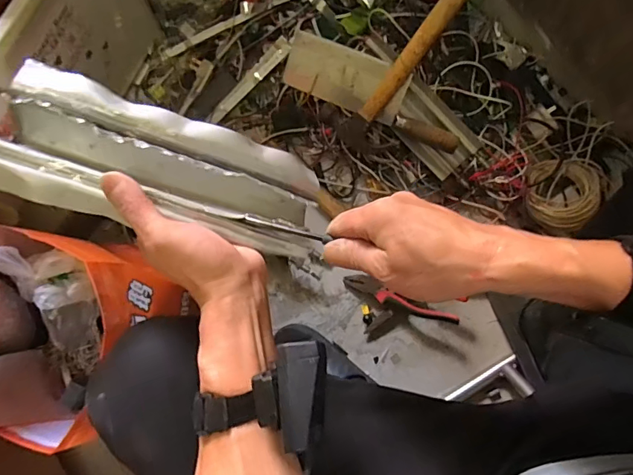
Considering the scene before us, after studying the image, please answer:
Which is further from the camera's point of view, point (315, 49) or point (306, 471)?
point (315, 49)

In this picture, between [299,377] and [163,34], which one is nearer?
[299,377]

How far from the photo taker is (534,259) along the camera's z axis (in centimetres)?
28.7

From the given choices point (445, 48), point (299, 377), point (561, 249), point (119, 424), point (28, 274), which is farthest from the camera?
point (445, 48)

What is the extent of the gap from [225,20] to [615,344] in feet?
2.660

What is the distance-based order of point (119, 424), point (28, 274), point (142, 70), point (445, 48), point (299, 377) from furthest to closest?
1. point (142, 70)
2. point (445, 48)
3. point (28, 274)
4. point (119, 424)
5. point (299, 377)

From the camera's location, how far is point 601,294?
0.918 feet

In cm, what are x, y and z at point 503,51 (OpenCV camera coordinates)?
(33.8, -33.7, 80.2)

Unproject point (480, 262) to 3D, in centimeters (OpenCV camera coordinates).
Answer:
(10.6, 1.6, 29.6)

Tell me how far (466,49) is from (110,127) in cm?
61.0

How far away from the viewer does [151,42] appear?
2.752 feet

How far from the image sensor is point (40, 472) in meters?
0.702

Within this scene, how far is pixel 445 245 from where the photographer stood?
303mm

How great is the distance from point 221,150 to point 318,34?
49.0 cm

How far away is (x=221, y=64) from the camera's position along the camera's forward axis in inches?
32.82

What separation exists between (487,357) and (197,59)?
72.0cm

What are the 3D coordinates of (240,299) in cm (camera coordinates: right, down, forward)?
(-5.7, 4.6, 35.4)

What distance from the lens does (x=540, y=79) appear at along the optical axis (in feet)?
2.645

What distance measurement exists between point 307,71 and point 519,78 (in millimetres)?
382

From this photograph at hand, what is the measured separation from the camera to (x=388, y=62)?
30.99 inches

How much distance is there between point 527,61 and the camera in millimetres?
804

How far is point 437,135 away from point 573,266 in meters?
0.515

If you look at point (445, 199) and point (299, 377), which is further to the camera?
point (445, 199)
